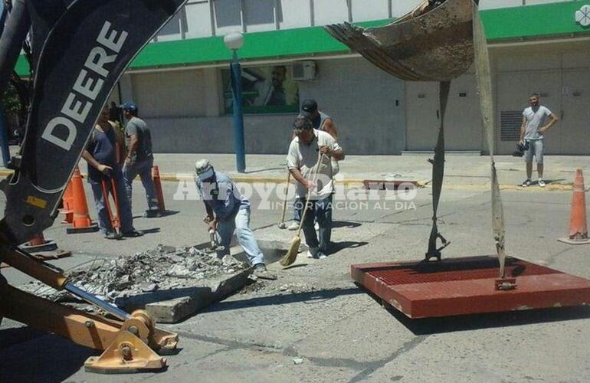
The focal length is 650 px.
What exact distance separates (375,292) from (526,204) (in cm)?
603

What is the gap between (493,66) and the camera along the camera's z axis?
56.1ft

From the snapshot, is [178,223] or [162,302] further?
[178,223]

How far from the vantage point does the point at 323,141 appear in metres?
7.95

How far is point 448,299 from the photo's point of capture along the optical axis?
5.17 metres

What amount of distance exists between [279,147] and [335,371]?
1614 cm

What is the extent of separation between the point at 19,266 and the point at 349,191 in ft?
30.3

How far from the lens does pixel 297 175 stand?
784 centimetres

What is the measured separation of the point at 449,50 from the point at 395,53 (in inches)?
20.7

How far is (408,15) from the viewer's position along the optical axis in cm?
564

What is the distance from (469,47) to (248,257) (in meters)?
3.35

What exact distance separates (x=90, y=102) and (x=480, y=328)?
3.53 m

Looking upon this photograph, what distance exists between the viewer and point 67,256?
8656mm

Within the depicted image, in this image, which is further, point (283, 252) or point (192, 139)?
point (192, 139)

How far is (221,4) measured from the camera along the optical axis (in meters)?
20.7

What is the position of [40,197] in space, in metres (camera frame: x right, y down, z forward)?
(-1.80, 0.04, 4.61)

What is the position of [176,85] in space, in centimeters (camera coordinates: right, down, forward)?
(-409, -367, 2244)

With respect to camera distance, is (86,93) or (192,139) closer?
(86,93)

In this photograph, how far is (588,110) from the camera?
634 inches

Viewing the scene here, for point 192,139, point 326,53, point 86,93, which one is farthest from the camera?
point 192,139

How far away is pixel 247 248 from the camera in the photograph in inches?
287

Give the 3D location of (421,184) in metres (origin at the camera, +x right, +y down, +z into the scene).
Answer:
(2.67, -0.15, 13.67)

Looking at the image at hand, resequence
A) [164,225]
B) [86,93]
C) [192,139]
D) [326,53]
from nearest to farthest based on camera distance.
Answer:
[86,93]
[164,225]
[326,53]
[192,139]
